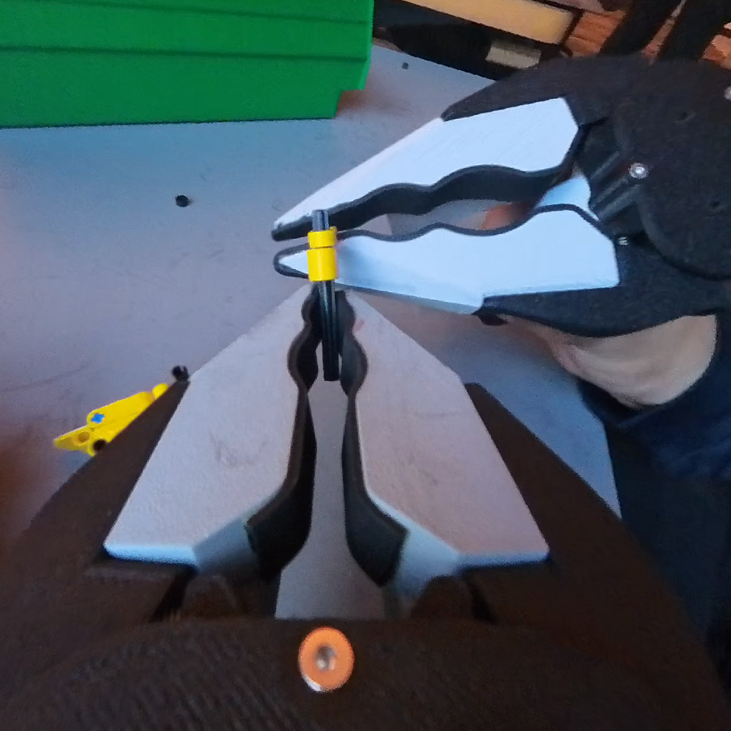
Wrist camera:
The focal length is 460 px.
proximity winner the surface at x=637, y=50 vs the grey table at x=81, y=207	The grey table at x=81, y=207
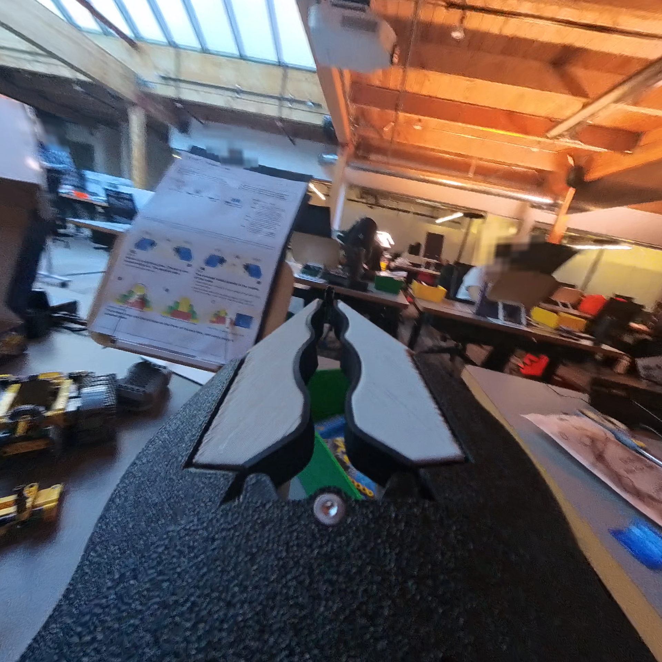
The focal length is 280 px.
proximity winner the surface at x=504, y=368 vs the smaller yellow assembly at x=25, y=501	The smaller yellow assembly at x=25, y=501
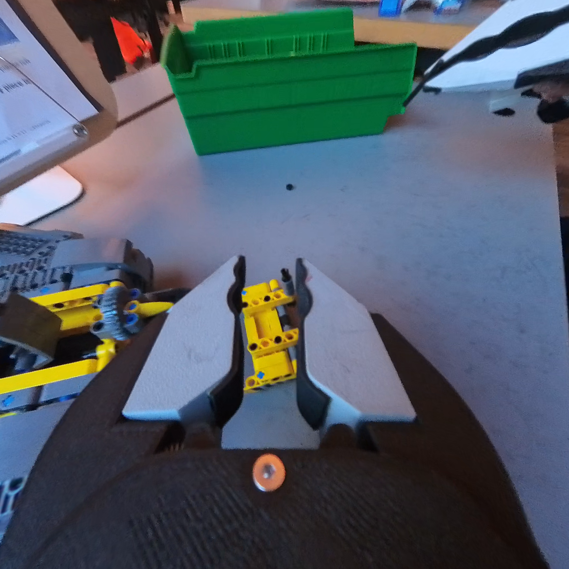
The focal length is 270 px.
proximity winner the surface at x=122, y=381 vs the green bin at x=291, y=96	The surface at x=122, y=381
